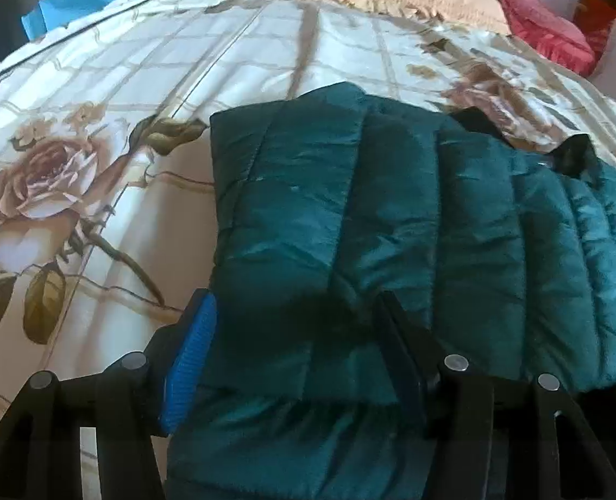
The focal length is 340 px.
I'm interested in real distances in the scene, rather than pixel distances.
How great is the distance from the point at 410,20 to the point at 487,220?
1.543ft

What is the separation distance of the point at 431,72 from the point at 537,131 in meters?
0.149

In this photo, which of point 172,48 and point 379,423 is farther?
point 172,48

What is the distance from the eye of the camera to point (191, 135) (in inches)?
9.92

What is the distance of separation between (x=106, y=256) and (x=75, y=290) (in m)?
0.031

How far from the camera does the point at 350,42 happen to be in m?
0.379

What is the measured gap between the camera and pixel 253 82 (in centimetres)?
30.5

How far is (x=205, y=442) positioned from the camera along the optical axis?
0.114m

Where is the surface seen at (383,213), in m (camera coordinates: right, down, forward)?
(0.034, -0.016, 0.148)

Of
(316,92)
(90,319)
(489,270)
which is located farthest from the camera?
(316,92)

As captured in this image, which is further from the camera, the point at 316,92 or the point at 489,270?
the point at 316,92

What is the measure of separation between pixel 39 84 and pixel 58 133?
148mm

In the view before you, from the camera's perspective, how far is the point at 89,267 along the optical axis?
0.181 m

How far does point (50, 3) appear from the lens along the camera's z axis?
1.553ft

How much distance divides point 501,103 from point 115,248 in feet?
1.375

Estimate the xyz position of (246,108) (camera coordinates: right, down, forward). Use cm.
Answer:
(-3.7, -8.6, 18.9)

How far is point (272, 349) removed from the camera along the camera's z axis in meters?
0.126

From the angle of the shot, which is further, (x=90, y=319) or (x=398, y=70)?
(x=398, y=70)

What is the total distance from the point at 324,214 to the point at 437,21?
2.567 feet

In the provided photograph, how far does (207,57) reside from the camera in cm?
34.1

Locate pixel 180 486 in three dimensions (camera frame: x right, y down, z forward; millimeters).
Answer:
(-50, 99, 105)

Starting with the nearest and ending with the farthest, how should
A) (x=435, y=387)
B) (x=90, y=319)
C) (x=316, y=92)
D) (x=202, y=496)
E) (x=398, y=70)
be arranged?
(x=435, y=387) < (x=202, y=496) < (x=90, y=319) < (x=316, y=92) < (x=398, y=70)

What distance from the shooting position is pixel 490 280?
0.437 feet
